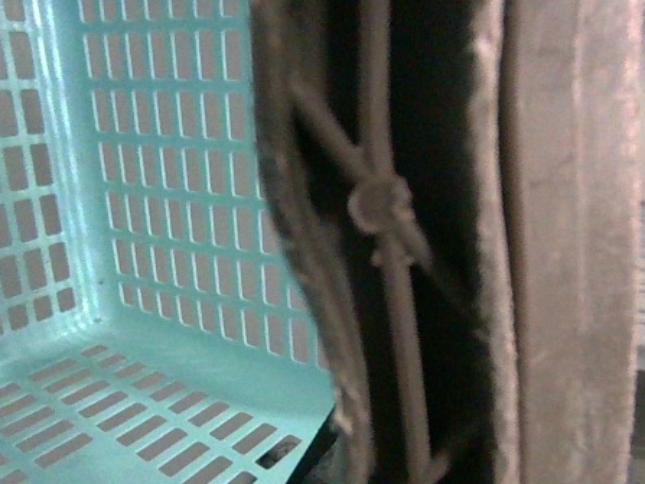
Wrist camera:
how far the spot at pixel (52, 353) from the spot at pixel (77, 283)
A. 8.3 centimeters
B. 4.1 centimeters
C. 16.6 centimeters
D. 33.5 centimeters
B
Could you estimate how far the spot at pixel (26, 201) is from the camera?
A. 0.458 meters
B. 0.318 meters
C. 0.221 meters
B
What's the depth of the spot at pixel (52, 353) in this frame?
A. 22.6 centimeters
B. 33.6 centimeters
B
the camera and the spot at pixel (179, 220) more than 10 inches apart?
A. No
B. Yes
B
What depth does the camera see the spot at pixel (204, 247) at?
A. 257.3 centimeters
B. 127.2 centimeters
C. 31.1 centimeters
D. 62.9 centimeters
C
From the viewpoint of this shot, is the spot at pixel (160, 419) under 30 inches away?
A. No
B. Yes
B
